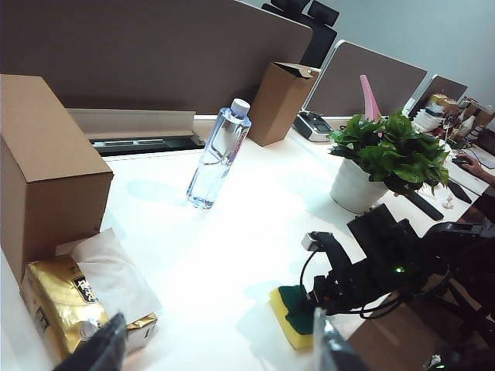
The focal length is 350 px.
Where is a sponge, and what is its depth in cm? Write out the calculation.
Location: (286, 297)
Endpoints: (279, 323), (308, 311)
Apparent span = √((308 - 279)² + (323 - 311)²) = 31 px
Real span ≈ 4.9 cm
Distance from the camera = focal length · real span / apparent span = 350 · 4.9 / 31 = 55.3 cm
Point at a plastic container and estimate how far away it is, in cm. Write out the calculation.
Location: (233, 124)
Endpoints: (205, 147), (234, 160)
Apparent span = √((234 - 205)² + (160 - 147)²) = 32 px
Real span ≈ 6.0 cm
Distance from the camera = focal length · real span / apparent span = 350 · 6.0 / 32 = 65.6 cm
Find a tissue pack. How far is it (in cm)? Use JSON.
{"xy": [66, 311], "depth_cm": 38.0}
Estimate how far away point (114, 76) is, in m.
0.763
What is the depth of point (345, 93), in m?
1.611
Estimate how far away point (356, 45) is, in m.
1.445
